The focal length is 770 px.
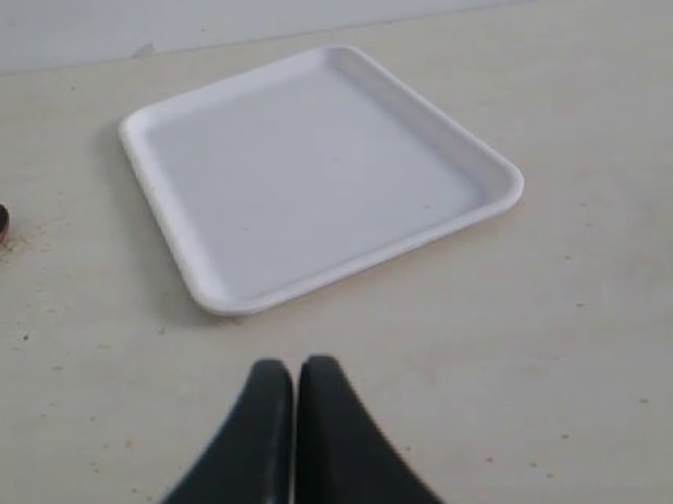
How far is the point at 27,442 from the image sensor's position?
350mm

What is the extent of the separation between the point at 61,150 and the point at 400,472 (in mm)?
529

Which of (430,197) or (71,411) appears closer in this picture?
(71,411)

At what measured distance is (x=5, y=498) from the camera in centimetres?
32.8

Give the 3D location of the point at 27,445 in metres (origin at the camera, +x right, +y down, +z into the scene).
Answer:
(-0.140, 0.087, 0.349)

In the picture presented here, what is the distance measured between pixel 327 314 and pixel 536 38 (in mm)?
319

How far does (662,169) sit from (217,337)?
26.2 cm

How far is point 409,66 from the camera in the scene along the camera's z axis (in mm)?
583

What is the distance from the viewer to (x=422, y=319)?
37.5 centimetres

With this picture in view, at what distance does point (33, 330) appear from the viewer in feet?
1.343

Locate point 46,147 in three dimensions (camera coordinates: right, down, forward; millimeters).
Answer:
(-219, -79, 569)

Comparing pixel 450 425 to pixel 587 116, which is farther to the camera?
pixel 587 116

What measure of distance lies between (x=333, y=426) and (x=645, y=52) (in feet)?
1.719

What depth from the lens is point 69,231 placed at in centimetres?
47.7

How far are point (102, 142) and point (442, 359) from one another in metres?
0.331

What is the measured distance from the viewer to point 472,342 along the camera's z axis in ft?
1.179

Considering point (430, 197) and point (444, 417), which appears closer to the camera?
point (444, 417)

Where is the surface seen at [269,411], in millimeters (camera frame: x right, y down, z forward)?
(-8, 20, 97)

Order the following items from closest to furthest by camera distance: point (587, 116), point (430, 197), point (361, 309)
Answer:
point (361, 309)
point (430, 197)
point (587, 116)

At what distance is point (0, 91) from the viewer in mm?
665

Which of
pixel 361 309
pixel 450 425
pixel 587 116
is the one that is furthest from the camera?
pixel 587 116

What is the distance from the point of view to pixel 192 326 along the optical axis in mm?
394

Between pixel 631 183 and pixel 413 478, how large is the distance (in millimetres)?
385
